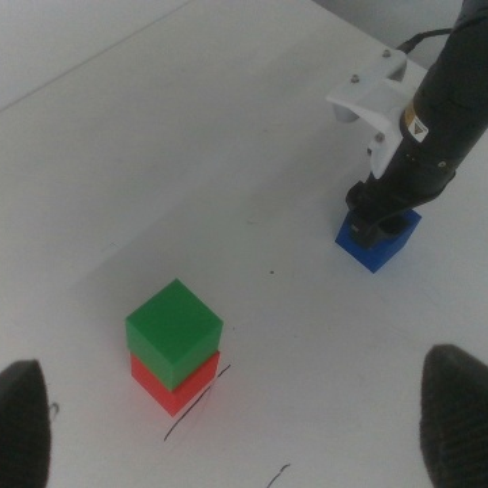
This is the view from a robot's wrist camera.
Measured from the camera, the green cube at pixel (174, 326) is 425 mm away.
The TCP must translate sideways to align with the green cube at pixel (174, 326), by 35 mm to the left.
